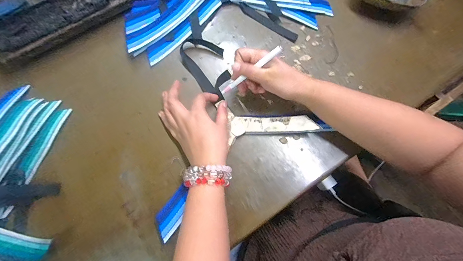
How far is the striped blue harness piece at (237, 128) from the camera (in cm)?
37.3
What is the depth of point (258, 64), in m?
0.329
